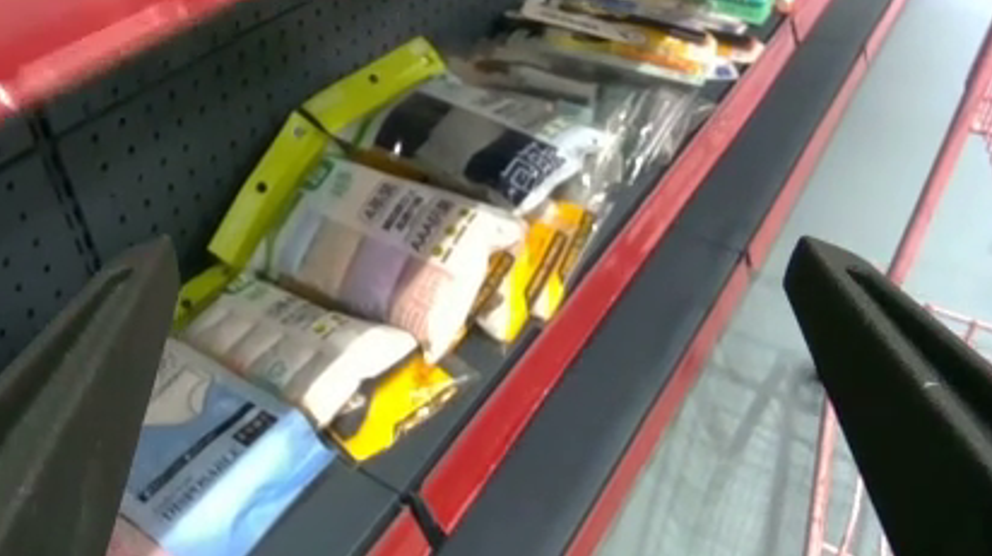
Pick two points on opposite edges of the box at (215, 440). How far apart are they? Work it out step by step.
Real span ≈ 11.4 cm
Edge pixels: (142, 527), (259, 390)
Span in the image = √((259 - 142)² + (527 - 390)²) = 180 px
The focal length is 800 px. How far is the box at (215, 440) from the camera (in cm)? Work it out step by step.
Depth = focal length × real span / span in the image = 800 × 11.4 / 180 = 50.7 cm
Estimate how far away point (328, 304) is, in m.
0.638
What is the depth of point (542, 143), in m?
0.646
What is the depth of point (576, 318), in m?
0.667
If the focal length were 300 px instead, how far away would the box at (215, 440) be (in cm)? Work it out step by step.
Depth = focal length × real span / span in the image = 300 × 11.4 / 180 = 19.0 cm
